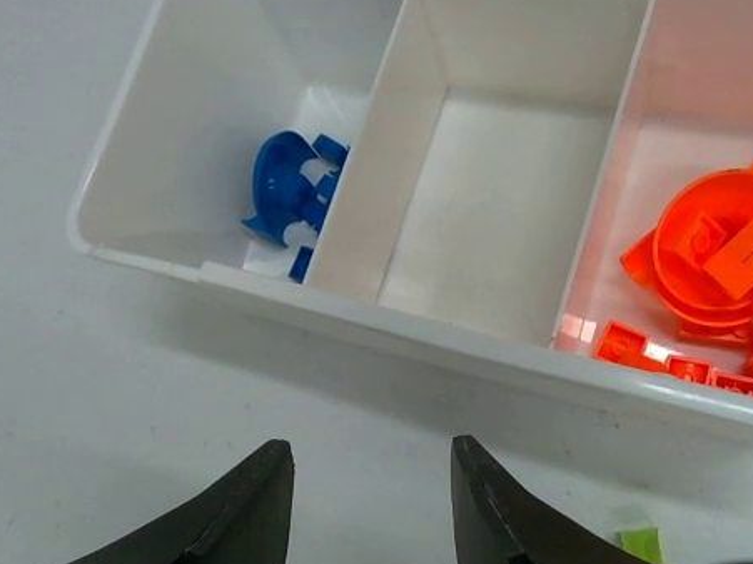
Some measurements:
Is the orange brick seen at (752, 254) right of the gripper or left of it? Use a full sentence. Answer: The side of the gripper that the orange brick seen at (752, 254) is on is the right.
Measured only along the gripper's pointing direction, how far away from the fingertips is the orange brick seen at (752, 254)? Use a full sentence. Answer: In the gripper's forward direction, the gap from the tips to the orange brick seen at (752, 254) measures 3.2 inches.
